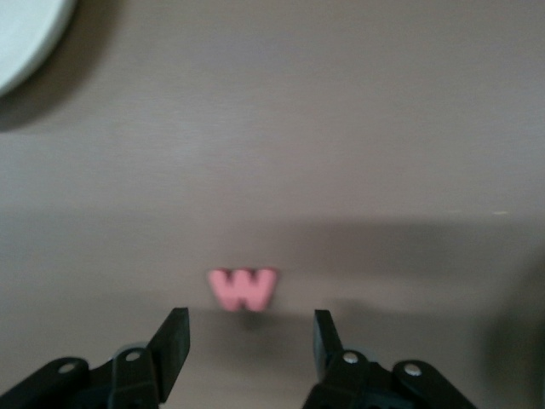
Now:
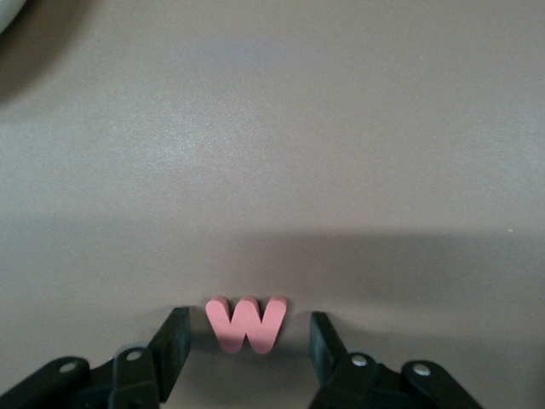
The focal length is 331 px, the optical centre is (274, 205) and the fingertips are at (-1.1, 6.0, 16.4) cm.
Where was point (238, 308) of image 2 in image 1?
[235, 276]
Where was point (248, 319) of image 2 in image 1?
[243, 285]
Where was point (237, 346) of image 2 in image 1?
[235, 305]
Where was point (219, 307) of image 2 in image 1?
[218, 274]
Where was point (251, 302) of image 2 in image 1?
[247, 272]
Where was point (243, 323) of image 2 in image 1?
[239, 288]
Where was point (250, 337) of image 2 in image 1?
[245, 299]
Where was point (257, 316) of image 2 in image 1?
[252, 282]
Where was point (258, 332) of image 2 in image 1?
[253, 295]
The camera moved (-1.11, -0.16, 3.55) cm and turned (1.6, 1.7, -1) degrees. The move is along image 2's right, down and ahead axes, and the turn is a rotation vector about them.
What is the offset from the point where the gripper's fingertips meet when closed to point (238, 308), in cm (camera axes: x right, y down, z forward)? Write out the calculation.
In image 1: (235, 276)
Lens distortion: small
Corrected for the turn = (235, 276) rotated by (-1.6, -1.7, 1) degrees = (223, 285)
Shift in y = 285 − 308 = -23 px
Pixels from centre = 285 − 205 = 80 px
Depth = (focal length × move down − pixels from centre × move ahead) ÷ shift = (331 × (-0.16) − 80 × 3.55) ÷ (-23) = (-52.96 − 284) ÷ (-23) = -336.96 ÷ (-23) = 14.7 cm
Right of the camera = (x − centre x) × depth ÷ focal length = (238 − 274) × 14.7 ÷ 331 = -1.6 cm
Down from the camera = (y − centre y) × depth ÷ focal length = (308 − 205) × 14.7 ÷ 331 = 4.6 cm
From the fingertips = (right, down, depth) − fingertips = (-1.6, 4.6, 14.7) − (-1.1, 6.0, 16.4) = (-0.5, -1.4, -1.7) cm
Between the fingers? maybe
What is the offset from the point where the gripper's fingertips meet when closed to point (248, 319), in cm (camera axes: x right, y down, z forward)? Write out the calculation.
In image 1: (243, 285)
Lens distortion: small
Corrected for the turn = (243, 285) rotated by (-1.6, -1.7, 1) degrees = (231, 294)
Shift in y = 294 − 319 = -25 px
Pixels from centre = 294 − 205 = 89 px
Depth = (focal length × move down − pixels from centre × move ahead) ÷ shift = (331 × (-0.16) − 89 × 3.55) ÷ (-25) = (-52.96 − 315.95) ÷ (-25) = -368.91 ÷ (-25) = 14.8 cm
Right of the camera = (x − centre x) × depth ÷ focal length = (248 − 274) × 14.8 ÷ 331 = -1.2 cm
Down from the camera = (y − centre y) × depth ÷ focal length = (319 − 205) × 14.8 ÷ 331 = 5.1 cm
From the fingertips = (right, down, depth) − fingertips = (-1.2, 5.1, 14.8) − (-1.1, 6.0, 16.4) = (-0.1, -0.9, -1.6) cm
Between the fingers? maybe
